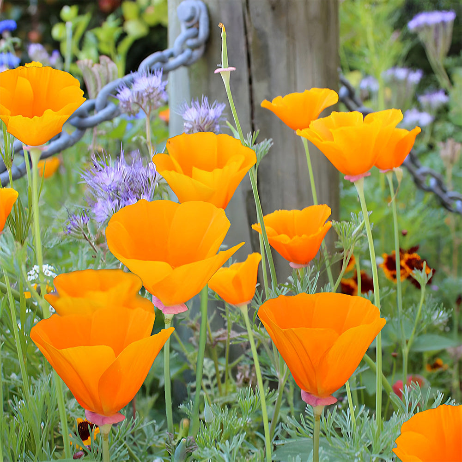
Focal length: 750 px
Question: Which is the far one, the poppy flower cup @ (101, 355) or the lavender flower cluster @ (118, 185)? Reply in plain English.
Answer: The lavender flower cluster sits farther back.

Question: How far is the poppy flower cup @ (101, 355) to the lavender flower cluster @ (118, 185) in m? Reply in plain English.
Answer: roughly 0.151 m

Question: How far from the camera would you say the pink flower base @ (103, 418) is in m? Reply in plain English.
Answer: Its depth is about 0.316 m.

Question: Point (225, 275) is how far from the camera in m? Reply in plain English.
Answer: Around 0.362 m.

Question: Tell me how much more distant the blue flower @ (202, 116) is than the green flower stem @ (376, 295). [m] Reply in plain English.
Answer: About 0.125 m.

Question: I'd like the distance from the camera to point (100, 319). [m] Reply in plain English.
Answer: 0.317 m or so.

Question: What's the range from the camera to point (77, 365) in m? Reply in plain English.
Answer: Around 0.299 m.

